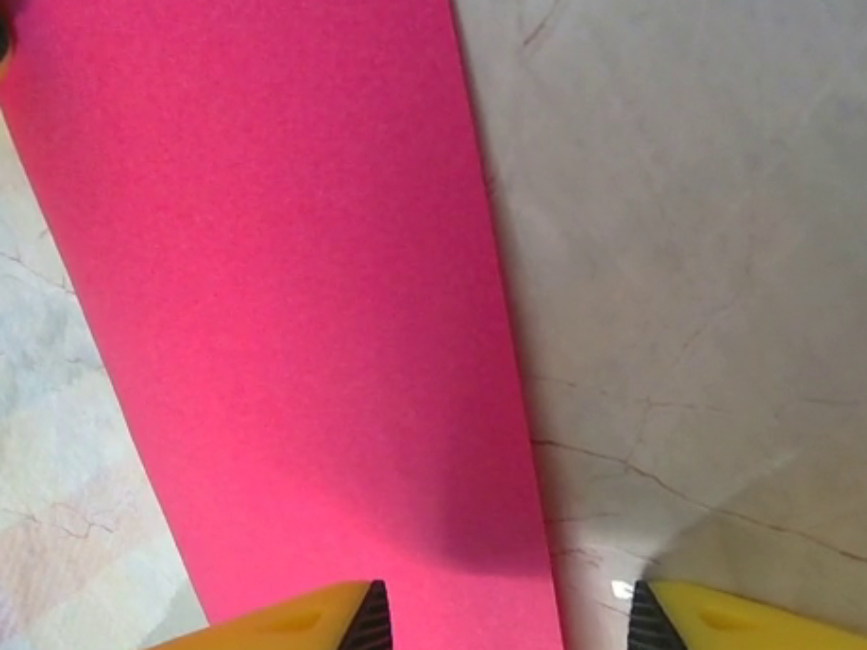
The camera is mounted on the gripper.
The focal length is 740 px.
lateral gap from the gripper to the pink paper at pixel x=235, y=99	3.4 centimetres to the left
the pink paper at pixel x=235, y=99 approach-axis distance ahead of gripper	2.7 centimetres
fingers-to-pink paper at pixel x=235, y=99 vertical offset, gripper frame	5.9 centimetres up
